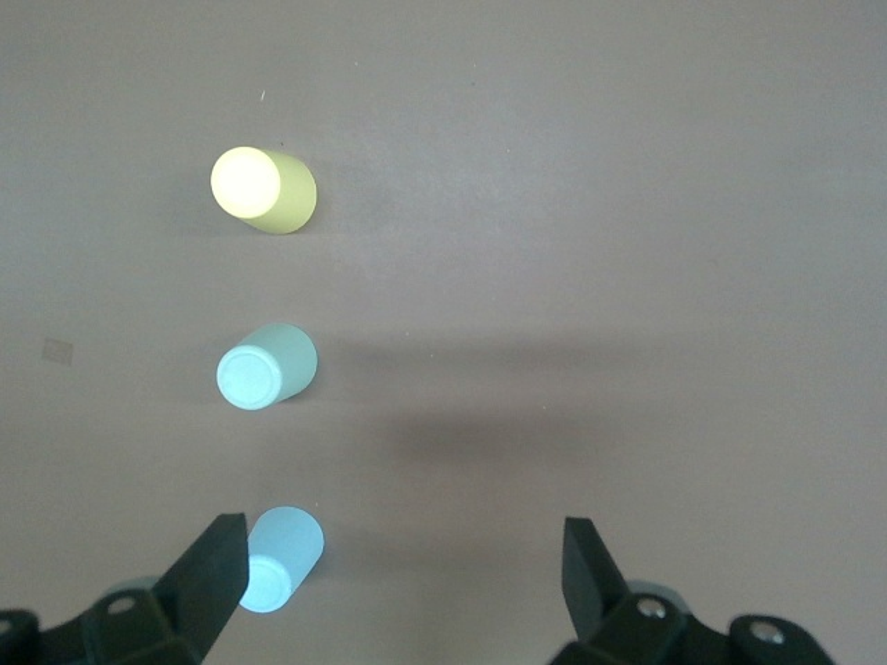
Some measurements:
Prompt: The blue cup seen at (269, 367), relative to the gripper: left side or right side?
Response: Left.

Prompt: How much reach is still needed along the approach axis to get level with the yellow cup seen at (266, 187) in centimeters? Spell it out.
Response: Twenty-eight centimetres.

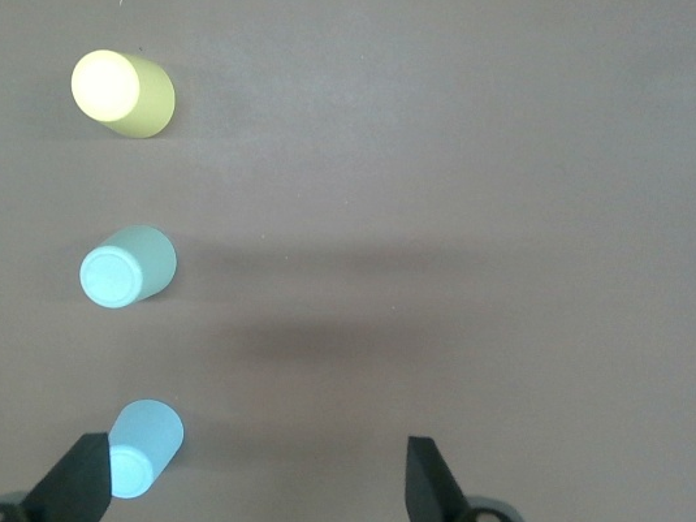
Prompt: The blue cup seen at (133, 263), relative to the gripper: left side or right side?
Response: Left.

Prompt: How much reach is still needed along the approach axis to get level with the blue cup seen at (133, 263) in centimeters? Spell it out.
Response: Twenty-eight centimetres.

